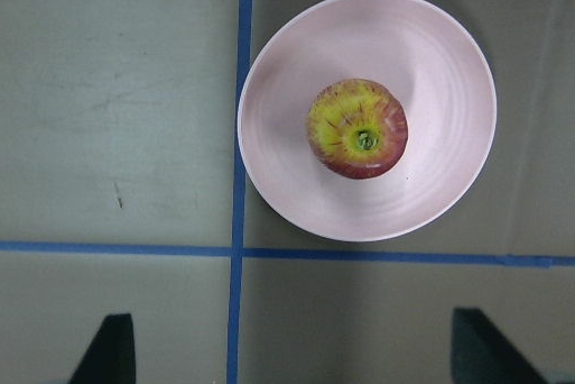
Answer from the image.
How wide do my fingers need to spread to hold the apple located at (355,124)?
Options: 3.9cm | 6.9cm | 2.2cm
6.9cm
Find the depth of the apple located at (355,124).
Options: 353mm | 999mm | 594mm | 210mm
353mm
